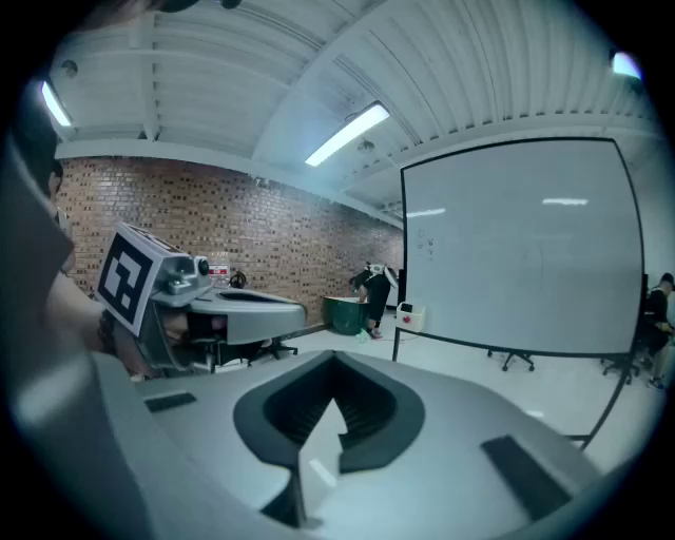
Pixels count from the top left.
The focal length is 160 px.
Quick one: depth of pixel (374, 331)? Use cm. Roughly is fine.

242

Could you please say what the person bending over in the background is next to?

A large dark green container

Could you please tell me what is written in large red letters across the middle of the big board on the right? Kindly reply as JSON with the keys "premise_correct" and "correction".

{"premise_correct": false, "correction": "There are no large red letters across the middle of the board; it is mostly blank."}

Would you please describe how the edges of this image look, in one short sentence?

The corners are black and the view is curved, as with a fisheye lens.

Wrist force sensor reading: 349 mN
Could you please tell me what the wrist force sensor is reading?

The wrist force sensor is reading 349 mN.

